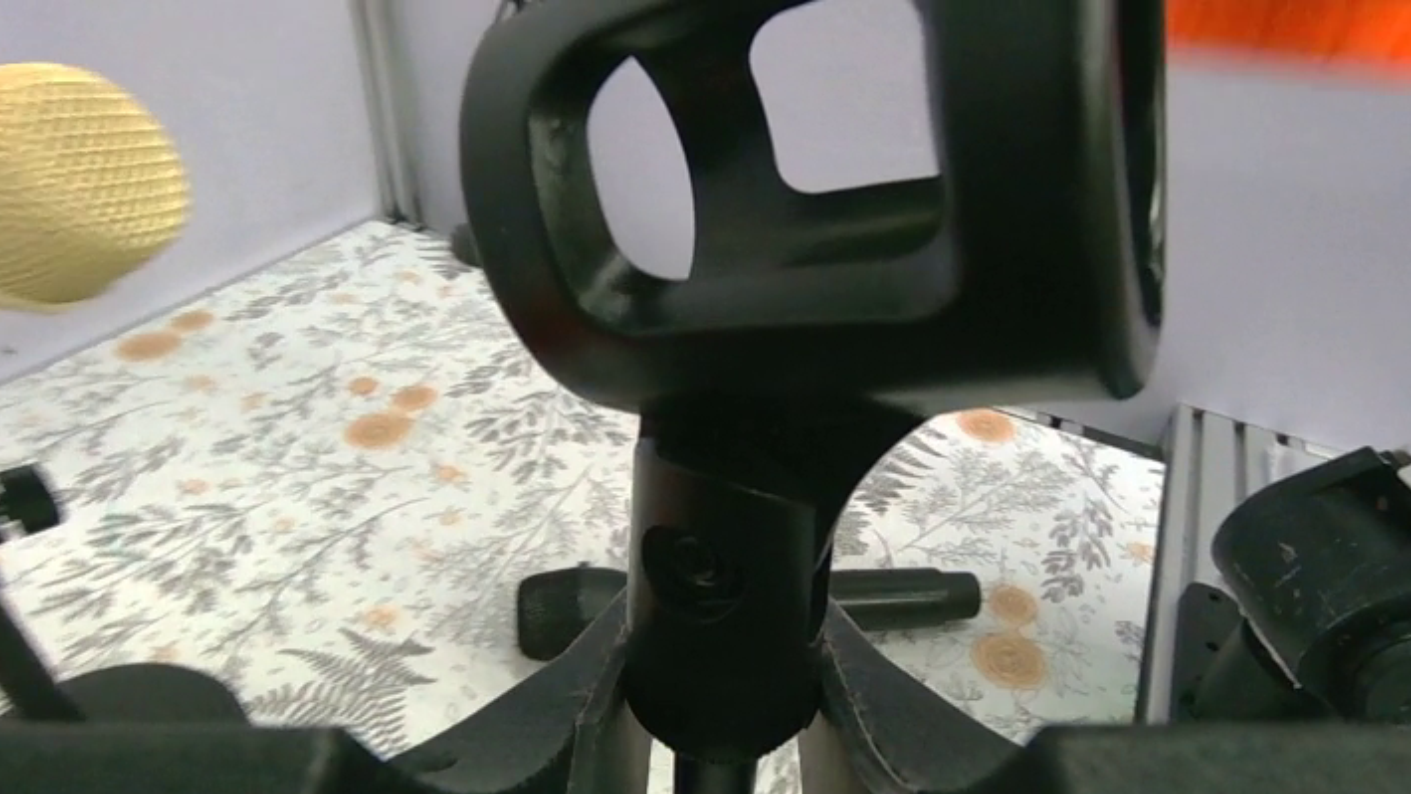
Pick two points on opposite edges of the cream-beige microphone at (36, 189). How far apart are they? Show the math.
Physical span ≈ 4.8 cm
Opposite edges: (28, 65), (45, 311)
Apparent span = √((45 - 28)² + (311 - 65)²) = 247 px
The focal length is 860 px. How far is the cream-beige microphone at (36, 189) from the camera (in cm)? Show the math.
Distance = focal length × physical span / apparent span = 860 × 4.8 / 247 = 16.7 cm
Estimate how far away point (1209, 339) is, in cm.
61.8
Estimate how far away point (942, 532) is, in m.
0.515
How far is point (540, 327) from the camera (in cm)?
9.3
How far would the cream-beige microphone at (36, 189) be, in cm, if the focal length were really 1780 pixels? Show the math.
Distance = focal length × physical span / apparent span = 1780 × 4.8 / 247 = 34.6 cm
